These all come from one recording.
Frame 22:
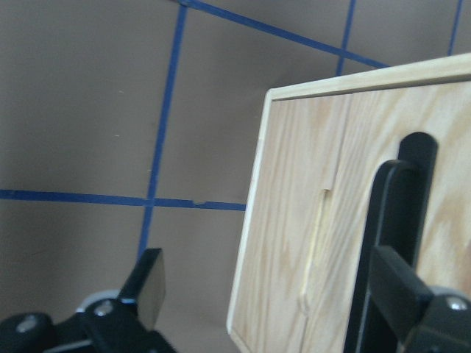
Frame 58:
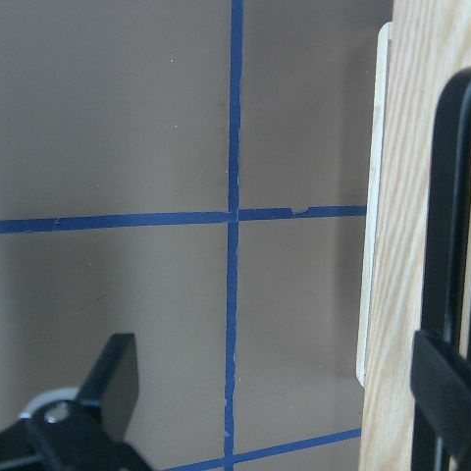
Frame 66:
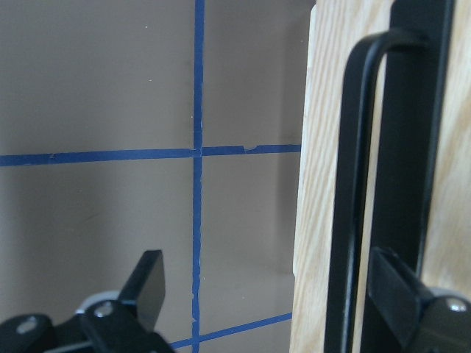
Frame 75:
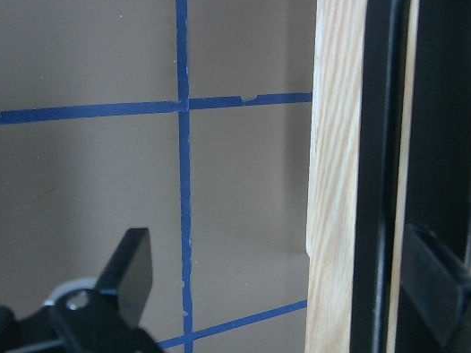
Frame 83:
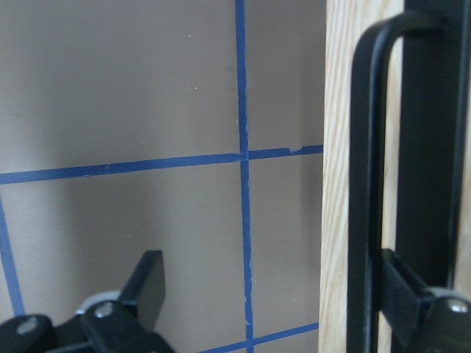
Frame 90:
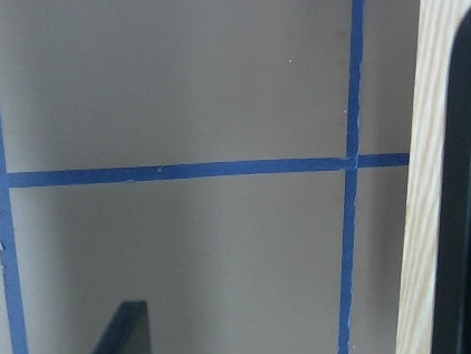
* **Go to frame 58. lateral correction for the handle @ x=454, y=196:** 5.3 cm to the right.
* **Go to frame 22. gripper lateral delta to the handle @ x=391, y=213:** 8.4 cm to the right.
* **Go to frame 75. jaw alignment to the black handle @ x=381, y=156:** 2.9 cm to the right, 3.9 cm up.
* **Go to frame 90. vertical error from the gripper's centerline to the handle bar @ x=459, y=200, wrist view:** 4.2 cm up.
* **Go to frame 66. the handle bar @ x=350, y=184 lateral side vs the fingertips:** Right.
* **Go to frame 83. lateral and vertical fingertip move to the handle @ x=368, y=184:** 3.5 cm to the right, 4.2 cm up.
